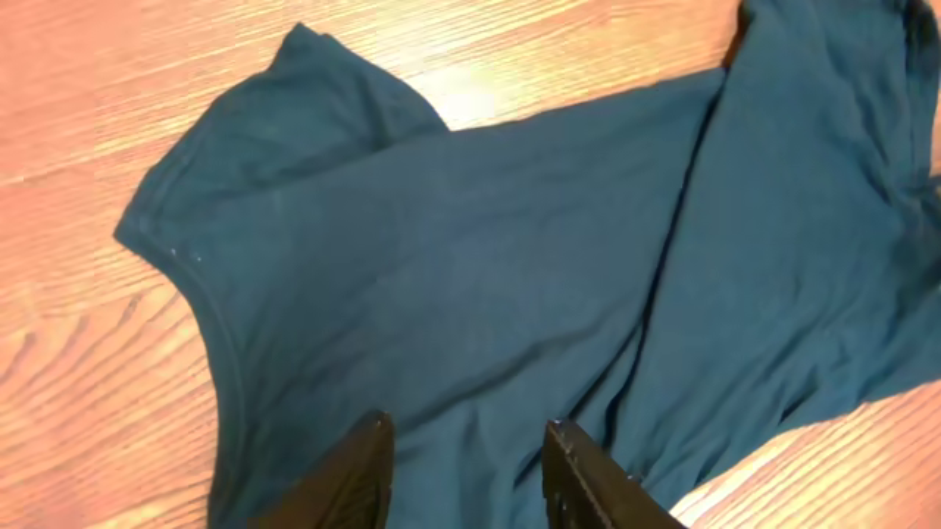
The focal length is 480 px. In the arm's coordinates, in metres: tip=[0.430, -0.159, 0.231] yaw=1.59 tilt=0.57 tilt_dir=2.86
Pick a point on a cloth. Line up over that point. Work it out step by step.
Cloth: pixel (638, 263)
Going straight down, the gripper lands at: (404, 342)
Offset right in the image ~ 0.176 m
Offset up in the image ~ 0.060 m
Image right, in the arm's axes = (cos(yaw), sin(yaw)) = (cos(1.59), sin(1.59)) = (-0.019, 1.000)
Image up, in the arm's axes = (-sin(yaw), cos(yaw)) = (-1.000, -0.019)
Move = offset right * image right + offset up * image up = 0.176 * (-0.019, 1.000) + 0.060 * (-1.000, -0.019) = (-0.063, 0.175) m
Goal = tip + move = (0.430, -0.159) + (-0.063, 0.175) = (0.367, 0.016) m
Length of the move = sqrt((-0.063)**2 + 0.175**2) = 0.186 m
Already lined up (within 0.02 m)? 0.186 >= 0.02, so no
